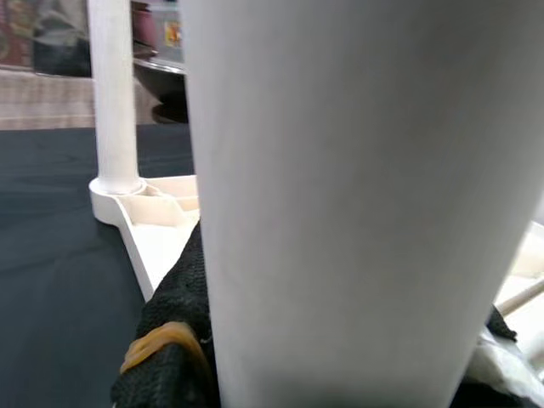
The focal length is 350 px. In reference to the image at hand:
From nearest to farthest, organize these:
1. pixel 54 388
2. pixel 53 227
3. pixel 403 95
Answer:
pixel 403 95
pixel 54 388
pixel 53 227

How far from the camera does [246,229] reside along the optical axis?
0.065 meters

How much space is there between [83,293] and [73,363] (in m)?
0.052

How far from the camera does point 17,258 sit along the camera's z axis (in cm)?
23.3

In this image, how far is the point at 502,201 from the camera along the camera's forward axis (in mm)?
64

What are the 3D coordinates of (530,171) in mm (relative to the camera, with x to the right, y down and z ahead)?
(47, -5, 60)

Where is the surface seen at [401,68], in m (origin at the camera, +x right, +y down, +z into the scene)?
(0.024, -0.023, 0.061)

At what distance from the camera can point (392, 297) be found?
62 mm

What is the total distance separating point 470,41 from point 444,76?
0.034ft

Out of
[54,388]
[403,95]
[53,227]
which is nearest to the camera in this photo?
[403,95]

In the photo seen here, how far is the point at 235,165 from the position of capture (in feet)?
0.210

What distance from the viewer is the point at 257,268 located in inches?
2.55

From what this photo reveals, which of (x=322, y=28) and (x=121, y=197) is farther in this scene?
(x=121, y=197)

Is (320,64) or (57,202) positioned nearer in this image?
(320,64)

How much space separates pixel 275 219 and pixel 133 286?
0.197 metres

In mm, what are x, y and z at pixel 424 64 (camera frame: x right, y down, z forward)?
(28, -24, 61)

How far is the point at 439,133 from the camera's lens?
2.52 inches

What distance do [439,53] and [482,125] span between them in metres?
0.016

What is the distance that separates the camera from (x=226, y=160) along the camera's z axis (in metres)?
0.064

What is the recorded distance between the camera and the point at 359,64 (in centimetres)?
6.1

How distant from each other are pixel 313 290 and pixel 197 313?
0.090 feet

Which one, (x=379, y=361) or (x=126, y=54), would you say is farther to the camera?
(x=126, y=54)
